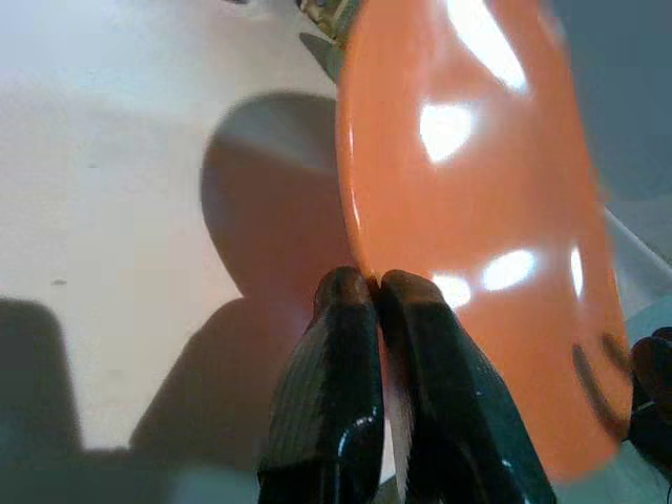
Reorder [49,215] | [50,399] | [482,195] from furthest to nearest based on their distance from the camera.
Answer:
[482,195] → [49,215] → [50,399]

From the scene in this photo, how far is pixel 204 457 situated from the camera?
9.6cm

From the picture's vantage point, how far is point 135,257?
121 millimetres

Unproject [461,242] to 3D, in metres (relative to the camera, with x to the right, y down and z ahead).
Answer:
(0.044, -0.004, 0.151)

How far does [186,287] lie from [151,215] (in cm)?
3.0

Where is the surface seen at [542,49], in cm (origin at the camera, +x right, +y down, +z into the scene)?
(10.1, -10.0, 20.7)

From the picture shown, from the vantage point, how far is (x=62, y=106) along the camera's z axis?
0.498 ft

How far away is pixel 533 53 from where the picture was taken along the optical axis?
20.3 centimetres

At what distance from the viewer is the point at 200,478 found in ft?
0.305

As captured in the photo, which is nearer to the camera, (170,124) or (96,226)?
(96,226)

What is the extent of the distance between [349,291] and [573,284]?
0.179 meters

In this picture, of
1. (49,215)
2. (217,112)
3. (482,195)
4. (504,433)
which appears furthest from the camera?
(217,112)

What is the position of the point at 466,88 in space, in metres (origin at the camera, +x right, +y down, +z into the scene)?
(0.050, -0.064, 0.164)

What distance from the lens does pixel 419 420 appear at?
0.062 metres

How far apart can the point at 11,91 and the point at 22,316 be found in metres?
0.093

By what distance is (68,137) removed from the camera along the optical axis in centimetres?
14.2

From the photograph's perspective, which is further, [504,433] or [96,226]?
[96,226]

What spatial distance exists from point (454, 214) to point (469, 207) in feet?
0.039

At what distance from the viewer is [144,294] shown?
0.376ft

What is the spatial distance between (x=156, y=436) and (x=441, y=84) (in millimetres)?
140

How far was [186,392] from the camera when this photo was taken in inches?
4.05

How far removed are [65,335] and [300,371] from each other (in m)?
0.065

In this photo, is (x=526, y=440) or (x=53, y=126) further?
(x=53, y=126)
